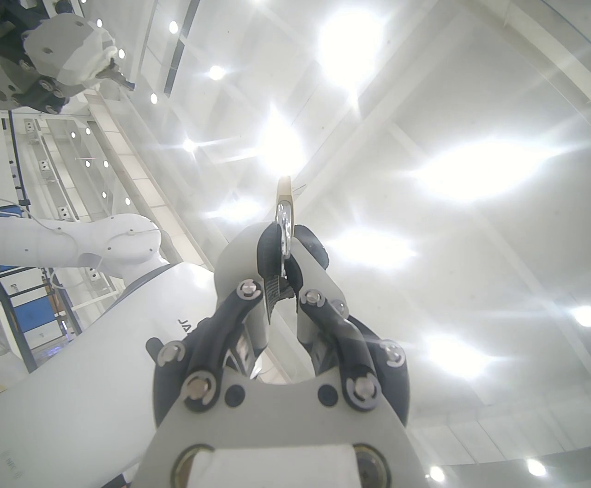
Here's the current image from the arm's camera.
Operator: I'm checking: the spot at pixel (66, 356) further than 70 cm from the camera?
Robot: Nope.
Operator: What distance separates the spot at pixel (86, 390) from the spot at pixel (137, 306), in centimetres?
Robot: ~13.5 cm
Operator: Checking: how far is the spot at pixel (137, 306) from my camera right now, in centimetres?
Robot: I'd estimate 35.6 cm.
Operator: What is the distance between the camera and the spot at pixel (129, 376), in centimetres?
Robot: 31.8 cm, roughly.
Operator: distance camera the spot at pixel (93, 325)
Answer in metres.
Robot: Around 0.349 m.
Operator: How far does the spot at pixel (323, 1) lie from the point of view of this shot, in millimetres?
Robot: I'd estimate 2498 mm.
